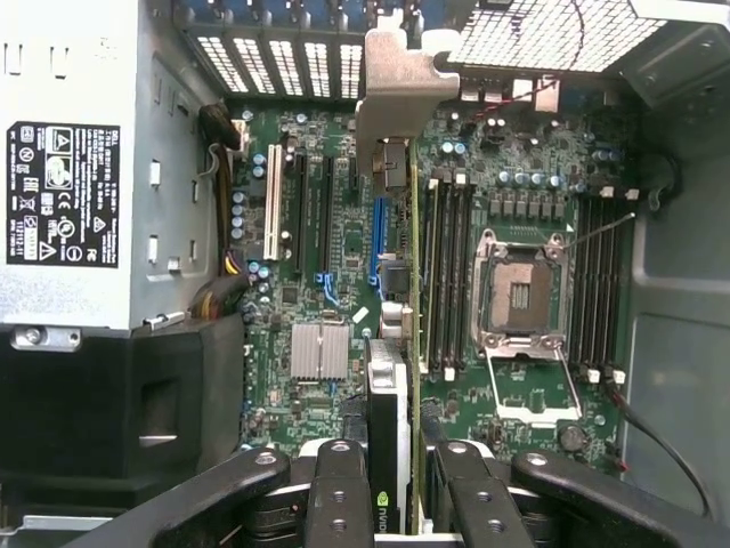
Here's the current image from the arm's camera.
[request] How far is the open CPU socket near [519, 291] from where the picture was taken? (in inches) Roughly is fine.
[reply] The camera sees the open CPU socket near [519, 291] at a depth of 14 inches.
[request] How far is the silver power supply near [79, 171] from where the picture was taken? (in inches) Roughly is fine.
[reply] The camera sees the silver power supply near [79, 171] at a depth of 8 inches.
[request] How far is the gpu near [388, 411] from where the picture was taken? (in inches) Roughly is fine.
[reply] The camera sees the gpu near [388, 411] at a depth of 5 inches.
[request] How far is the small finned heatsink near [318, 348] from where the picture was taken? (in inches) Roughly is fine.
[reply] The camera sees the small finned heatsink near [318, 348] at a depth of 14 inches.
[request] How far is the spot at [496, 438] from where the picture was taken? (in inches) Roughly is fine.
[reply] The camera sees the spot at [496, 438] at a depth of 14 inches.
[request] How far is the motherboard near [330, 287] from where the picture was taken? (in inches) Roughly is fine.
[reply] The camera sees the motherboard near [330, 287] at a depth of 13 inches.
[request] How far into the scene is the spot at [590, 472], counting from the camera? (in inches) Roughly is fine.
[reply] The camera is separated from the spot at [590, 472] by 4 inches.
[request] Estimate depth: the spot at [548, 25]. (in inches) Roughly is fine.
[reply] From the viewpoint of this photo, the spot at [548, 25] is 10 inches away.
